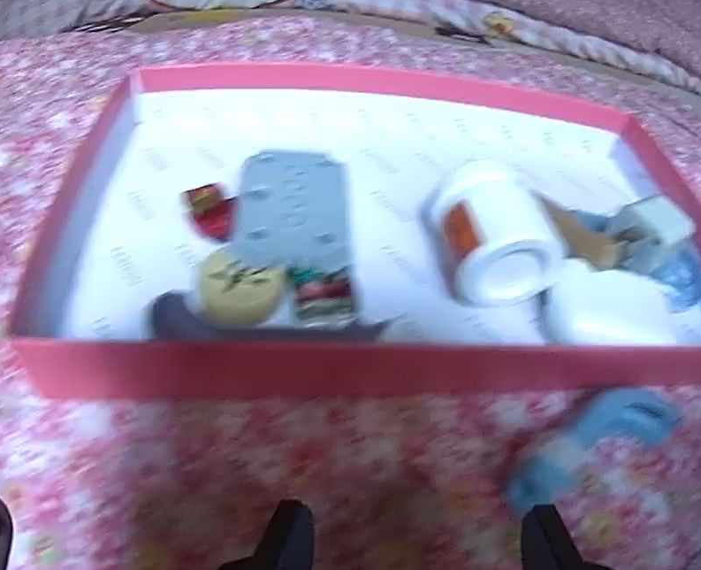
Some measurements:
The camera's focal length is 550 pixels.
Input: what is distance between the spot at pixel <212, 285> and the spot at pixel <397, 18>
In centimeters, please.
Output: 67.6 cm.
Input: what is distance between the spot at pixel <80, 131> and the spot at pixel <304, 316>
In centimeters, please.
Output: 18.5 cm.
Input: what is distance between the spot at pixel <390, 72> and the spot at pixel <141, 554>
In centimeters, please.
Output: 24.5 cm.
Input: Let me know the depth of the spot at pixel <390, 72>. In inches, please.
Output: 10.6 in.
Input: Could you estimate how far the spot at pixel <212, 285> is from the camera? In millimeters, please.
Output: 179 mm.
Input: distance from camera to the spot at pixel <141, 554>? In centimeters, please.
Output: 12.8 cm.
